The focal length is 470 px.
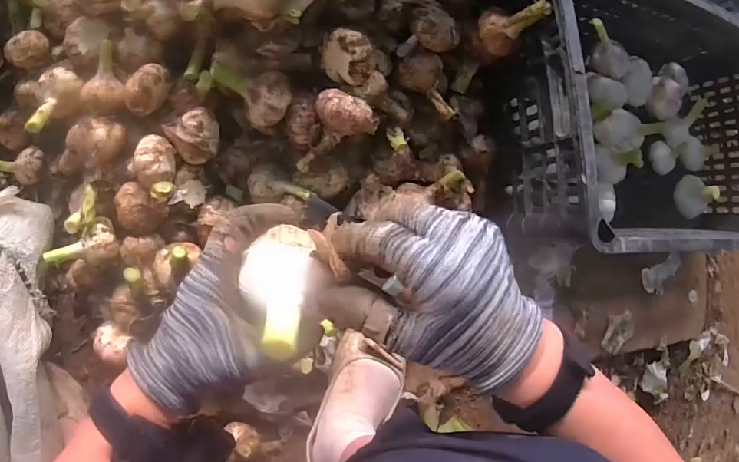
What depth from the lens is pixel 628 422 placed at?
0.243 metres

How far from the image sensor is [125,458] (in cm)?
21.8

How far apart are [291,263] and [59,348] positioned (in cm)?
38.6

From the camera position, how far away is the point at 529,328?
0.816ft

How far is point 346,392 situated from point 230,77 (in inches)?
13.63

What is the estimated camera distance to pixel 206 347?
24.1 centimetres

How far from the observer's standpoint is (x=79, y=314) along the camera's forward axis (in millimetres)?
453

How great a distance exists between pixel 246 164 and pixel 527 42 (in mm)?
331

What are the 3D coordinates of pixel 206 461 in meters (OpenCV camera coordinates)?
(-0.106, 0.154, 0.275)

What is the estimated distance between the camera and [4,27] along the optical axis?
39.7 centimetres

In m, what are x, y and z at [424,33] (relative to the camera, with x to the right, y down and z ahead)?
(0.063, -0.207, 0.464)

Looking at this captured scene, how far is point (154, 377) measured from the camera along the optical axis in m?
0.235

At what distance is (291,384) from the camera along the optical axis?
0.524 metres

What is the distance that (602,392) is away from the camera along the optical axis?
0.247 m

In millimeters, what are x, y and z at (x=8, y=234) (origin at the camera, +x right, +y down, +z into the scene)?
(-363, -7, 380)
